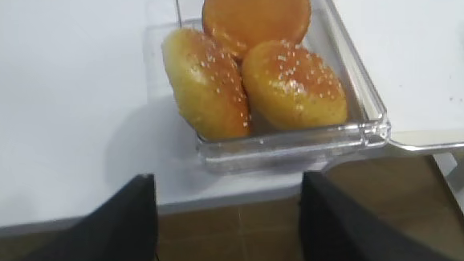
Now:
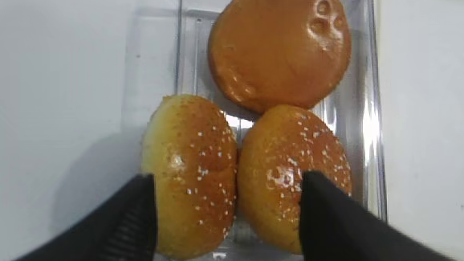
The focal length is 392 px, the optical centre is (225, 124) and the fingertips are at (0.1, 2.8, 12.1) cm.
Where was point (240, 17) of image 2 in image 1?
out of view
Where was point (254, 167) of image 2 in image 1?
[253, 67]
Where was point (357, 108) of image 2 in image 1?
[333, 49]
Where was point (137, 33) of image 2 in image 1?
[149, 41]
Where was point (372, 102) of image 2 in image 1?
[344, 41]
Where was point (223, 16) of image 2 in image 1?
out of view
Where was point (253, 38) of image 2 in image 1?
[234, 3]
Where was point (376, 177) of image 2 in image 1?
[363, 82]
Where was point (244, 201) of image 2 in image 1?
[252, 93]
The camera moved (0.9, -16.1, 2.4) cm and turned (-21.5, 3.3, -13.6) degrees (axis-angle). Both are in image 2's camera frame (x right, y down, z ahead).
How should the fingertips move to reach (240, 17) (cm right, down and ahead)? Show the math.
Match in image 1: out of view, so can't triangulate
Depth by eye ≈ 25.1 cm
Right of the camera = (x - centre x) * depth / focal length = (240 - 225) * 25.1 / 392 = 1.0 cm
Down from the camera = (y - centre y) * depth / focal length = (17 - 124) * 25.1 / 392 = -6.9 cm
From the fingertips = (right, down, depth) - fingertips = (1.0, -6.9, 25.1) - (0.1, 2.8, 12.1) = (0.9, -9.7, 13.0) cm
Is that point where the fingertips would close? no
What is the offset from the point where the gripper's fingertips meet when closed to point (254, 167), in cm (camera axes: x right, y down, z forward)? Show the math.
Match in image 1: (253, 67)
Lens distortion: small
Corrected for the turn = (253, 67) rotated by (21.5, -3.3, 13.6) degrees = (266, -91)
Disparity in y = -91 - 167 = -258 px
Pixels from centre = -91 - 124 = -215 px
Depth = (focal length * move down - pixels from centre * move ahead) / disparity = (392 * (-16.1) - (-215) * 2.4) / (-258) = (-6311.2 - (-516)) / (-258) = -5795.2 / (-258) = 22.5 cm
Right of the camera = (x - centre x) * depth / focal length = (254 - 225) * 22.5 / 392 = 1.7 cm
Down from the camera = (y - centre y) * depth / focal length = (167 - 124) * 22.5 / 392 = 2.5 cm
From the fingertips = (right, down, depth) - fingertips = (1.7, 2.5, 22.5) - (0.1, 2.8, 12.1) = (1.6, -0.3, 10.4) cm
Is that point where the fingertips would close? no
